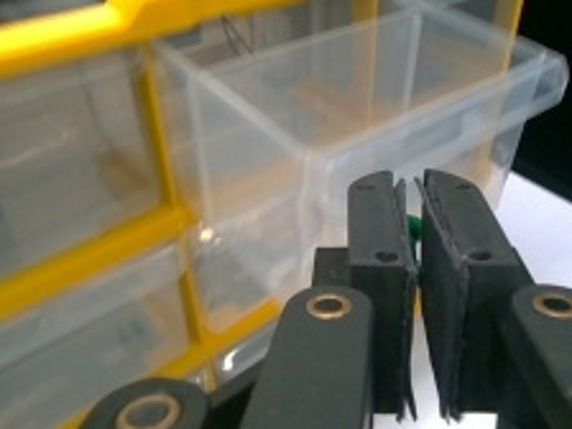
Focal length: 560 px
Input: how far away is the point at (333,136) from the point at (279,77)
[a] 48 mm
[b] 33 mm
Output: [a]
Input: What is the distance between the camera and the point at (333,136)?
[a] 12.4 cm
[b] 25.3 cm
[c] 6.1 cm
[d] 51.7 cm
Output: [b]
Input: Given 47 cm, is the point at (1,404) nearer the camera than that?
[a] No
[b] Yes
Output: [b]
